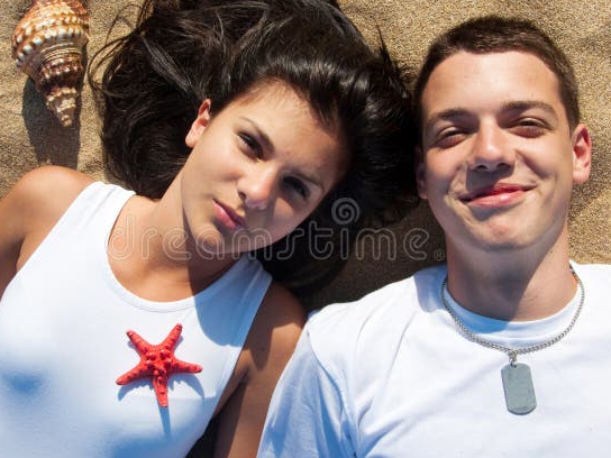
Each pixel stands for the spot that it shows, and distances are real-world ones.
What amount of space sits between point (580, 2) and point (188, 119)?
5.84ft

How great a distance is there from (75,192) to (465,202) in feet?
5.01

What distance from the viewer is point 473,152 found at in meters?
2.27

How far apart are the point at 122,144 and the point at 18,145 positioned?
55 centimetres

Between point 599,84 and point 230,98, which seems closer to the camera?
point 230,98

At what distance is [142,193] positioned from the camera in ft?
9.90

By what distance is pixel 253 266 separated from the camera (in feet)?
9.17

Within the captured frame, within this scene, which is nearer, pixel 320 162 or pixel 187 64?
pixel 320 162

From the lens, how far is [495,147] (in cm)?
222

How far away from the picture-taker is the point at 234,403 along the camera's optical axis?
273 cm

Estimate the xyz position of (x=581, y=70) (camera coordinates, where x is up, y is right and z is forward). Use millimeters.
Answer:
(694, 1201, 2988)

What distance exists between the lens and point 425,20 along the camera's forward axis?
3.04 m

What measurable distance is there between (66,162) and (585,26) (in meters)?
2.43

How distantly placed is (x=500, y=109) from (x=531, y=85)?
0.17 metres

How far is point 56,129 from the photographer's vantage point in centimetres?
317

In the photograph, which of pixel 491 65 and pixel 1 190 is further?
pixel 1 190

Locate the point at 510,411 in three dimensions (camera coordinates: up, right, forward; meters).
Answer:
(-0.62, 0.70, 2.33)

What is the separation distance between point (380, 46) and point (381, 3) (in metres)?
0.22

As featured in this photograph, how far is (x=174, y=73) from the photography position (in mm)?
2898

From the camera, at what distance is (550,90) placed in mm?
2422

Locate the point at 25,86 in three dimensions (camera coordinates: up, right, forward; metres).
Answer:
(0.68, -1.34, 3.15)
